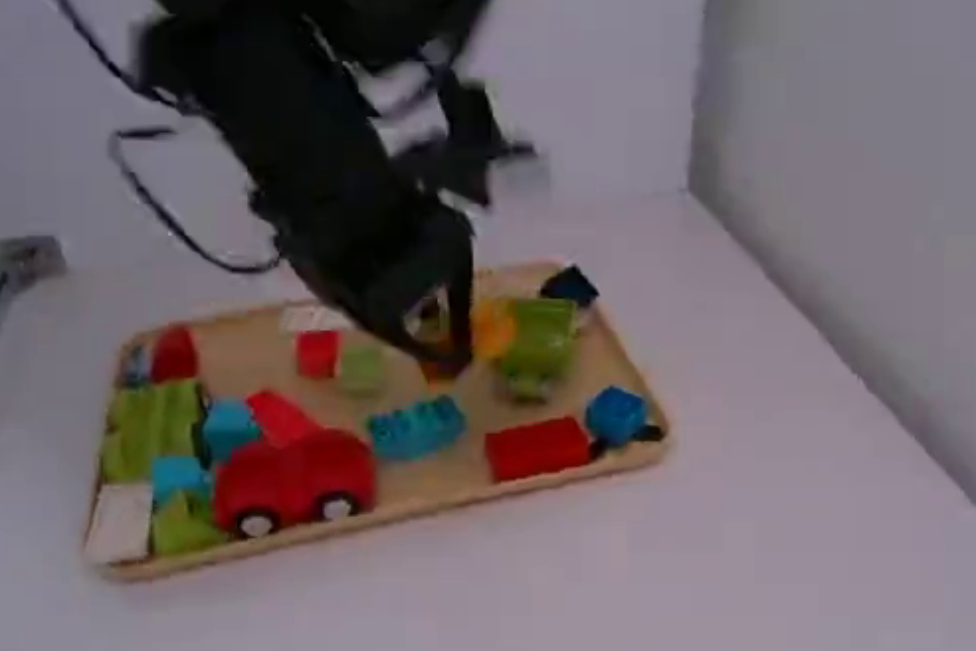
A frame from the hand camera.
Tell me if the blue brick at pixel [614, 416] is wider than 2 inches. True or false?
false
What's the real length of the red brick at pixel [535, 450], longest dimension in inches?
approx. 2.6 inches
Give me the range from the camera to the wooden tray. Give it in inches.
approx. 18.7 inches
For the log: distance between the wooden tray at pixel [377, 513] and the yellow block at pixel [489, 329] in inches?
approx. 6.3 inches
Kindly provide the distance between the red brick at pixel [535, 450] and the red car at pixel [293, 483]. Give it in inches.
approx. 5.9 inches
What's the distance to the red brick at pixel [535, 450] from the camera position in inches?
approx. 20.0 inches
